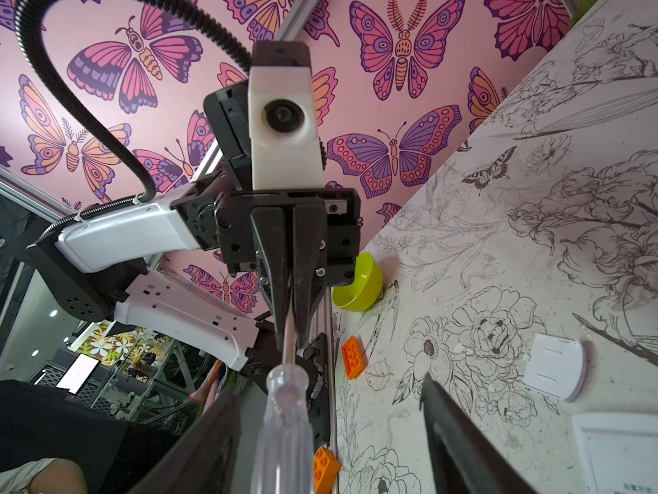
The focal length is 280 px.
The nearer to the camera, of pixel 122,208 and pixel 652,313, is pixel 652,313.
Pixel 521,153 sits 41.1 cm from the camera.
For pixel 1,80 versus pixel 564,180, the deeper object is pixel 1,80.
